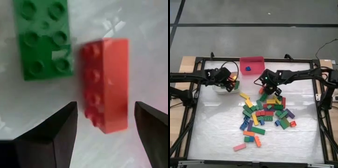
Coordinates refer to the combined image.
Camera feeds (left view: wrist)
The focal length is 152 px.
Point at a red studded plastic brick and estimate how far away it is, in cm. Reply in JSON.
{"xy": [106, 84], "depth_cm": 10.5}
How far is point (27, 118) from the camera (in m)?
0.116
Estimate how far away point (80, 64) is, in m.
0.125
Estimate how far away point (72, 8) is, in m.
0.115
